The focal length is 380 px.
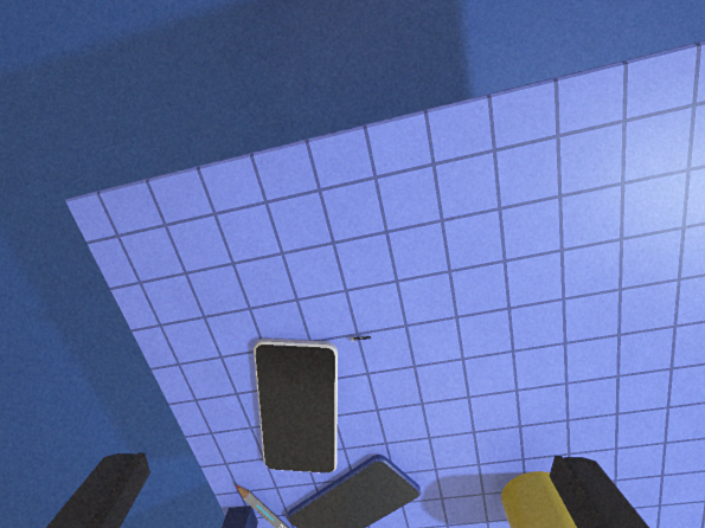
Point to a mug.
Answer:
(539, 515)

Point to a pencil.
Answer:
(274, 520)

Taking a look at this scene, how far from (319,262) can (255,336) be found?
96mm

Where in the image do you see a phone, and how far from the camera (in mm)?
[297,404], 364 mm

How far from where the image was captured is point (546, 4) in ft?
2.641

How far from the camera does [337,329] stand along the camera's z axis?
34.1cm

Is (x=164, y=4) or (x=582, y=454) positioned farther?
(x=164, y=4)

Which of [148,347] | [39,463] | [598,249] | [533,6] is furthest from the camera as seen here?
[39,463]

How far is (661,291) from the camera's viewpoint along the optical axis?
31.2cm

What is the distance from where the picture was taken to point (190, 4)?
2.747 ft

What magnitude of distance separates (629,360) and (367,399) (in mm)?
234

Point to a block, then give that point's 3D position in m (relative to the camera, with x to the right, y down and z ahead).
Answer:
(239,526), at (-0.122, 0.284, 0.411)

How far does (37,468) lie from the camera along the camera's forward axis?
1.410 m

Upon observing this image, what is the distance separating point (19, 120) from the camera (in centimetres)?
94.7

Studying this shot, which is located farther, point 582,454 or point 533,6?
point 533,6

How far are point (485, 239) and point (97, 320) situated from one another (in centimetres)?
123.5

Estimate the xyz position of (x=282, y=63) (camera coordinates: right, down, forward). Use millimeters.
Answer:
(-159, -454, 871)

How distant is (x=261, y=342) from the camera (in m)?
0.342

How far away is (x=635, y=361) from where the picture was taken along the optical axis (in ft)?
1.105

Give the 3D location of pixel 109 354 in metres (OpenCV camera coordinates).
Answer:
(-0.765, 0.286, 1.198)

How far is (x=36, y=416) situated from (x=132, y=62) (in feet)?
4.034
